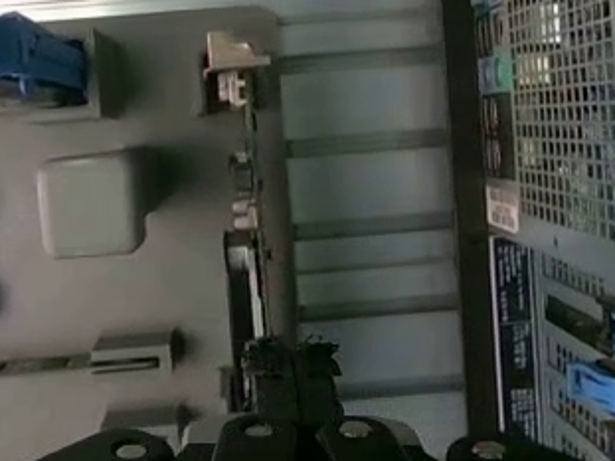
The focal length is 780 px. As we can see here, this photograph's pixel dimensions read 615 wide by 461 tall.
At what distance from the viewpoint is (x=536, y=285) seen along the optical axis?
0.370 m

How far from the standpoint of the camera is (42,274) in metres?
0.361

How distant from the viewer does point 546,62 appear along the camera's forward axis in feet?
0.927

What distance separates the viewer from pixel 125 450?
10.4 cm

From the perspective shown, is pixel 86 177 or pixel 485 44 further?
pixel 485 44

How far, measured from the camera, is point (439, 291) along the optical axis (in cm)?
38.5

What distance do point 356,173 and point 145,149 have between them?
101 mm

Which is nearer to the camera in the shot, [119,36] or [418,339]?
[119,36]

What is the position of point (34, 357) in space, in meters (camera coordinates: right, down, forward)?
(-0.129, 0.059, 0.365)

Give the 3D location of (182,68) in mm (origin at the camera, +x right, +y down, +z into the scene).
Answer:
(-58, -75, 355)

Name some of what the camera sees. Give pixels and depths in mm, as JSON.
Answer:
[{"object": "holder tray", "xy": [32, 315], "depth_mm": 363}, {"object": "gpu", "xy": [248, 236], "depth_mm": 297}]

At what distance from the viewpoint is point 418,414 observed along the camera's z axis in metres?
0.393

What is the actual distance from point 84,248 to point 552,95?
0.563 ft

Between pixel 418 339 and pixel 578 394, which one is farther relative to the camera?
pixel 418 339

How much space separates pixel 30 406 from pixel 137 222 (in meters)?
0.184

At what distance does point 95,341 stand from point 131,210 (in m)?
0.163

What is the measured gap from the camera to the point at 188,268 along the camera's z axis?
1.208 feet

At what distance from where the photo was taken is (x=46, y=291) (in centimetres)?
36.2
